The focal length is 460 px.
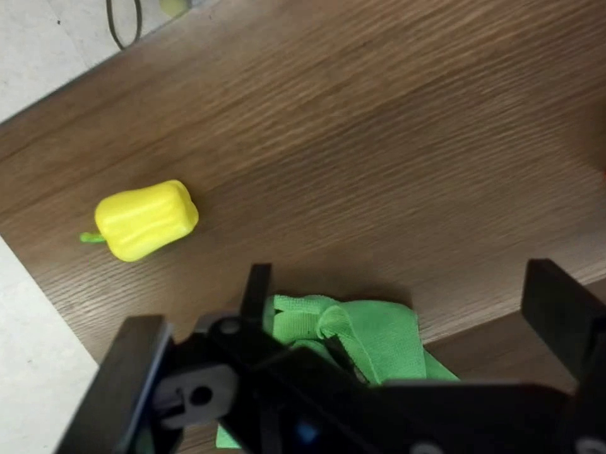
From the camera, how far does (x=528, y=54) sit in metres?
0.274

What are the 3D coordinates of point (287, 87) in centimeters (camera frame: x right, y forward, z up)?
(-1.0, 30.0, 9.0)

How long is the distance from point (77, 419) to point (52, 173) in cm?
30.1

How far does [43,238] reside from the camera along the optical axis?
363mm

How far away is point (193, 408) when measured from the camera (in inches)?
4.48

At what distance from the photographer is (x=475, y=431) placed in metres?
0.082

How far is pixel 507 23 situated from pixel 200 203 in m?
0.231

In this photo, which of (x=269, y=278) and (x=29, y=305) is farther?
(x=29, y=305)

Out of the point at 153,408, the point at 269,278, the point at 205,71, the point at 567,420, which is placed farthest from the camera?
the point at 205,71

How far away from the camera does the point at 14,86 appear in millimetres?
1095

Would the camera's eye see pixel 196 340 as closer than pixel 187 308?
Yes

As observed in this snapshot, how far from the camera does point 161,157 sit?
1.078 feet

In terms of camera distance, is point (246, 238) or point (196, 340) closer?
point (196, 340)

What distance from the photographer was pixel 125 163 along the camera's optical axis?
1.093ft

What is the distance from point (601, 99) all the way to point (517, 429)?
10.58 inches

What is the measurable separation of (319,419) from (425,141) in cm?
25.1

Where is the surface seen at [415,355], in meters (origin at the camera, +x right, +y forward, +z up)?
(0.081, 0.327, -0.092)

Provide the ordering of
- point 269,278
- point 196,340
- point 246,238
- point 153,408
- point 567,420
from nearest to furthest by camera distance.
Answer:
point 567,420 → point 153,408 → point 196,340 → point 269,278 → point 246,238

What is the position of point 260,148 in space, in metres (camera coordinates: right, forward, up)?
(-0.029, 0.317, 0.054)

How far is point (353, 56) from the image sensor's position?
0.944ft

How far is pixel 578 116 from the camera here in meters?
0.282

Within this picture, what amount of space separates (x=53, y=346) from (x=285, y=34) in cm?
132.2

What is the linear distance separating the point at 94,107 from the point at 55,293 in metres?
0.158
